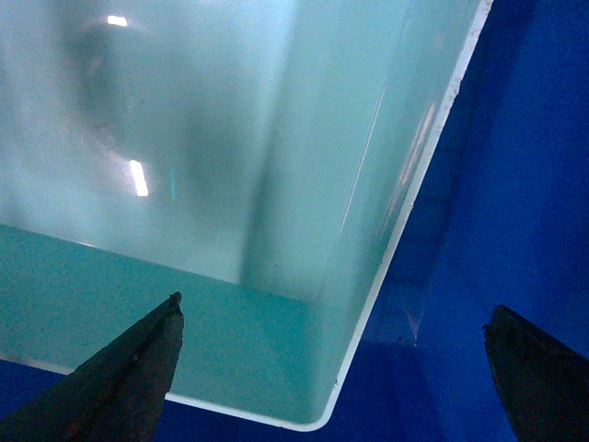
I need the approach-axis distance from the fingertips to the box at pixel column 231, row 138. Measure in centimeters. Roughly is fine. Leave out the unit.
14
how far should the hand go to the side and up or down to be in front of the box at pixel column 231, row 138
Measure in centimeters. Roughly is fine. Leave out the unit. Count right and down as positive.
[-5, -1]
